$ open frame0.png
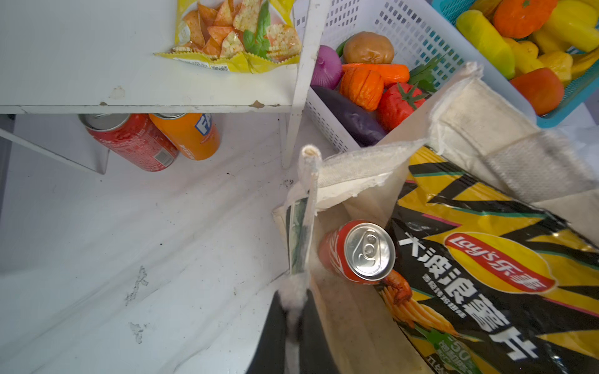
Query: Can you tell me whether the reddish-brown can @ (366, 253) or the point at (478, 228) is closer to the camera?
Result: The point at (478, 228).
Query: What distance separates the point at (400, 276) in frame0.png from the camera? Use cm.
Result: 23.2 cm.
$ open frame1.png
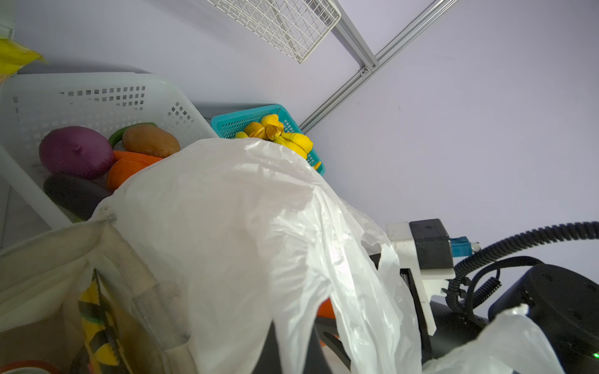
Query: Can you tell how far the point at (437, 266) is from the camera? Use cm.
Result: 16.6 cm.
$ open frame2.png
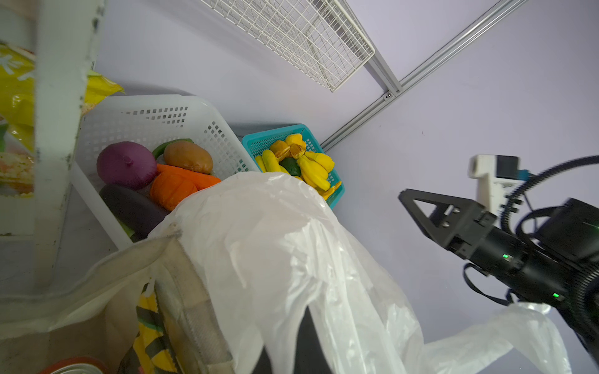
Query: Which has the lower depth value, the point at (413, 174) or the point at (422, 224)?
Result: The point at (422, 224).
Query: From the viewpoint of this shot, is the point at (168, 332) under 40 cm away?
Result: Yep.
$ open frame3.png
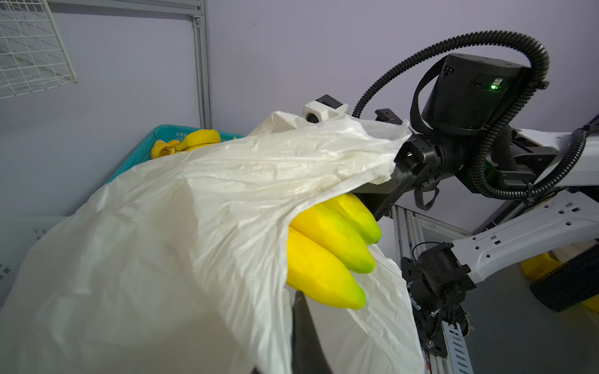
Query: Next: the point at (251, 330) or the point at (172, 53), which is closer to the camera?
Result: The point at (251, 330).
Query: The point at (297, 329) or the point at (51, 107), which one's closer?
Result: The point at (297, 329).
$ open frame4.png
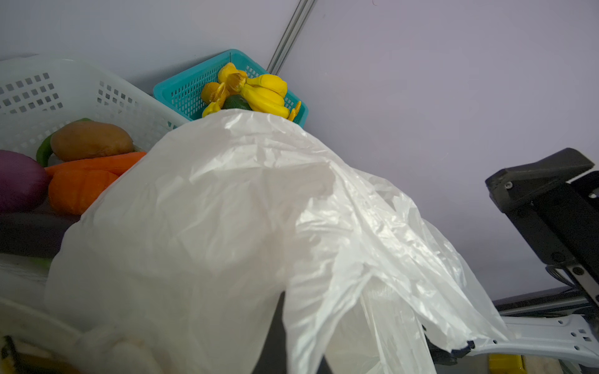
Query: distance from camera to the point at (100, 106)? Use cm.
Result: 34.1 cm.
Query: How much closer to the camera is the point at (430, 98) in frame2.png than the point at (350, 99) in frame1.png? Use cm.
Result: 10.0 cm.
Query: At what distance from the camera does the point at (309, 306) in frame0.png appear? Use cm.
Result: 8.1 cm.
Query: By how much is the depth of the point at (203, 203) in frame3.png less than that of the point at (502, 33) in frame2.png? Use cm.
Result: 47.1 cm.
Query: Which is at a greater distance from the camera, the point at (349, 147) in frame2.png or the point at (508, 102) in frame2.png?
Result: The point at (349, 147) in frame2.png.
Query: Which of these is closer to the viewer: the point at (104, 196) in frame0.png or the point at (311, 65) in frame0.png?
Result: The point at (311, 65) in frame0.png.
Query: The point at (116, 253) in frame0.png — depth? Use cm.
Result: 29.7 cm.
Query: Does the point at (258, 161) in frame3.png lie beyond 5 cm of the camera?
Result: Yep.
